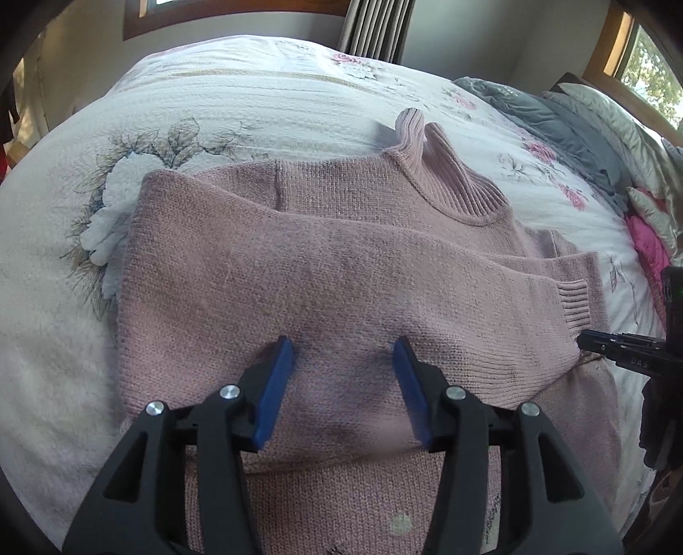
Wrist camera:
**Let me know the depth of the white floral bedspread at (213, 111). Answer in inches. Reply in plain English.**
The distance from the camera to the white floral bedspread at (213, 111) is 8 in.

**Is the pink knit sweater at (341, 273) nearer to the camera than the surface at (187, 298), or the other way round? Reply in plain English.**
Between the surface at (187, 298) and the pink knit sweater at (341, 273), the one that comes first in depth is the surface at (187, 298).

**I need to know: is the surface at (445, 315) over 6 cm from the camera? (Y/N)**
Y

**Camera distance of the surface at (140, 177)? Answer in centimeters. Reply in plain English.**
The surface at (140, 177) appears at a camera distance of 14 cm.

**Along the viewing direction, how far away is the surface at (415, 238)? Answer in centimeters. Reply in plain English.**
The camera is separated from the surface at (415, 238) by 16 cm.

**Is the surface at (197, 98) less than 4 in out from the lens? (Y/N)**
N

